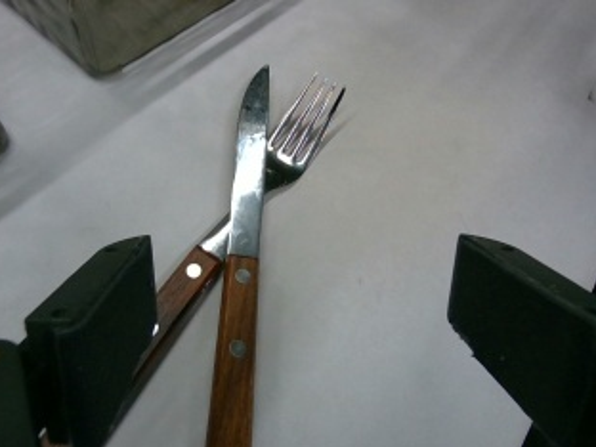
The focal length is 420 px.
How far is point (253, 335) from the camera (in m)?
0.15
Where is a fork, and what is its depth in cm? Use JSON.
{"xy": [295, 140], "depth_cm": 20.7}
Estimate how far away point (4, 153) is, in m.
0.18
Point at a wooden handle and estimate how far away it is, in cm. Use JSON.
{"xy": [230, 400], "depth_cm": 14.4}
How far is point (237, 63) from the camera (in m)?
0.22
